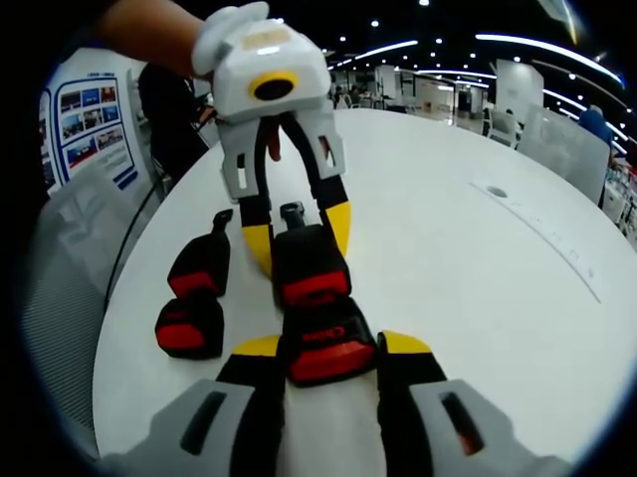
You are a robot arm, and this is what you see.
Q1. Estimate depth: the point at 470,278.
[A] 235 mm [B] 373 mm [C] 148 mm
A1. [C] 148 mm

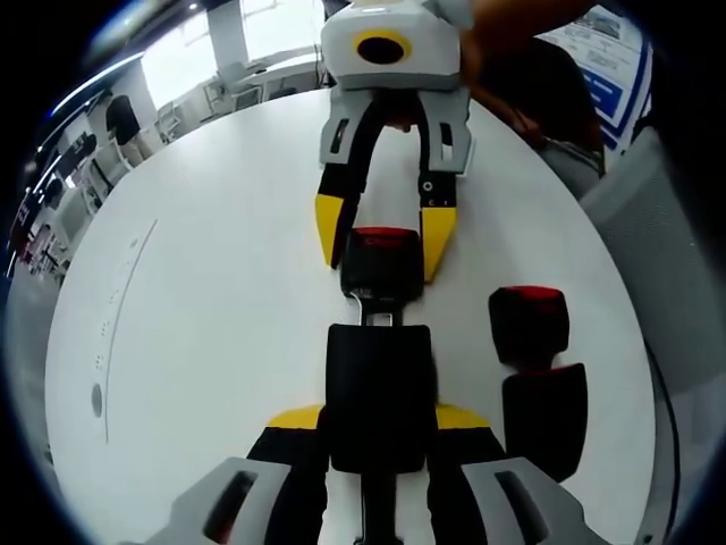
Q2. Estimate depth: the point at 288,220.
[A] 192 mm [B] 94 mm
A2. [A] 192 mm

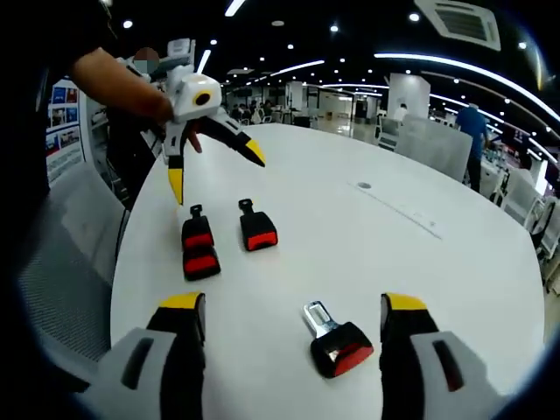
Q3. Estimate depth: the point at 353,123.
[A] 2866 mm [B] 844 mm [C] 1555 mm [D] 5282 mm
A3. [D] 5282 mm

